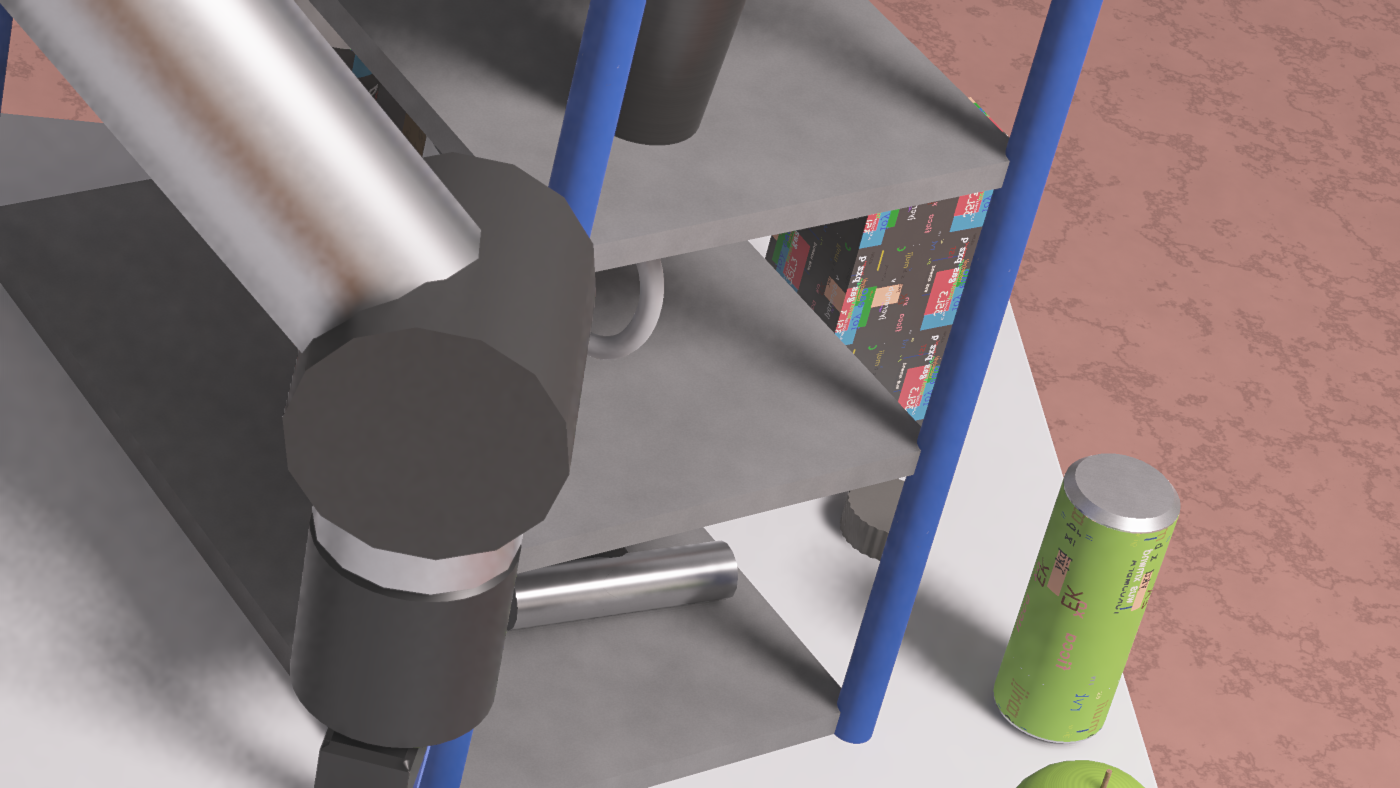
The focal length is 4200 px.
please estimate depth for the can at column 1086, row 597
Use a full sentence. In this image, the depth of the can at column 1086, row 597 is roughly 1.85 metres.
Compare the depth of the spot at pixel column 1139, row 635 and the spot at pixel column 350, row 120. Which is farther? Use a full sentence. Of the spot at pixel column 1139, row 635 and the spot at pixel column 350, row 120, the one farther from the camera is the spot at pixel column 1139, row 635.
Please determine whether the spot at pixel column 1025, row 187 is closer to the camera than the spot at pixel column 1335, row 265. yes
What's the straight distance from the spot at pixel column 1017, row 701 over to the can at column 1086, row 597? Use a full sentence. The distance of the spot at pixel column 1017, row 701 from the can at column 1086, row 597 is about 0.07 metres.
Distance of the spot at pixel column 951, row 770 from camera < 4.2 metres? yes
